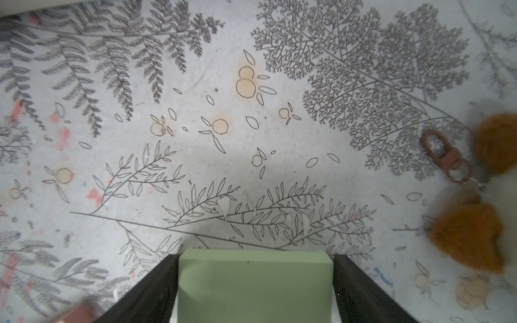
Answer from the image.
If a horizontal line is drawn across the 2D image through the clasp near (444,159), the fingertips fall below it.
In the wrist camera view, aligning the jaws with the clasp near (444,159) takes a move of 101 mm to the right and 45 mm up.
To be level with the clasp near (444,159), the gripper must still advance 26 mm.
